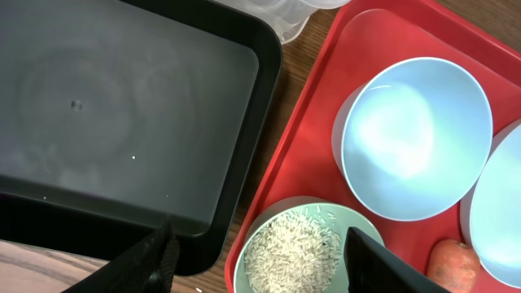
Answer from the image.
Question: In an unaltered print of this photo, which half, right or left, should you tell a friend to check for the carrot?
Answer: right

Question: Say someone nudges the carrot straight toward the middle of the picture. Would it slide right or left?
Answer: left

